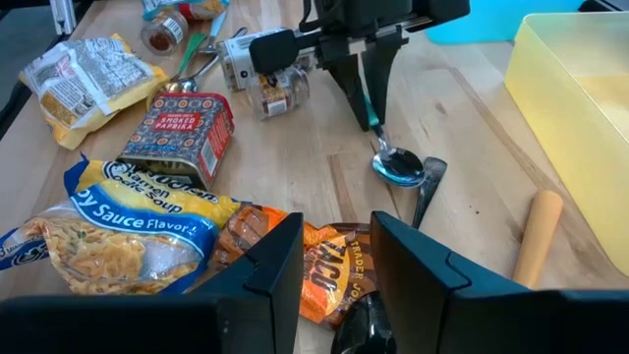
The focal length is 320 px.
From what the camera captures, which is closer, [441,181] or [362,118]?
[441,181]

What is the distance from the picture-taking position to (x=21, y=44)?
0.444m

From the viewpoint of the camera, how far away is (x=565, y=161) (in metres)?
0.259

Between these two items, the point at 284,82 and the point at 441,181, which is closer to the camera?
the point at 441,181

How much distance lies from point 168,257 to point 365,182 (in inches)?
6.30

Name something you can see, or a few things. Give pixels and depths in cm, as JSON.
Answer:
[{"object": "snack packets", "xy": [326, 277], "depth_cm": 20.9}]

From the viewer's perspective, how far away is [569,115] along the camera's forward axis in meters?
0.250

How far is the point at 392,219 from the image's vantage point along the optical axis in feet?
0.333

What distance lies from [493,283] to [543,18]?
1.187ft

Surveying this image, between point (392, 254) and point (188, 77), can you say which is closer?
point (392, 254)

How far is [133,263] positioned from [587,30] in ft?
1.524

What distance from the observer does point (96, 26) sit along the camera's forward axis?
0.470m

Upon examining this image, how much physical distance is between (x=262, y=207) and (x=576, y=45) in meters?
0.379

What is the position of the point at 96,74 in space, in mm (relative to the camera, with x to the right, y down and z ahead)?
(-217, -102, 317)

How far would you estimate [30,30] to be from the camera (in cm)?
47.2

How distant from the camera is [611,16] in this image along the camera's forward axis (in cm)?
32.3

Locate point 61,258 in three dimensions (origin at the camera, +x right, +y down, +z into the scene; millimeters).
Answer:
(-139, 46, 175)

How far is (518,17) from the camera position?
38.5 centimetres
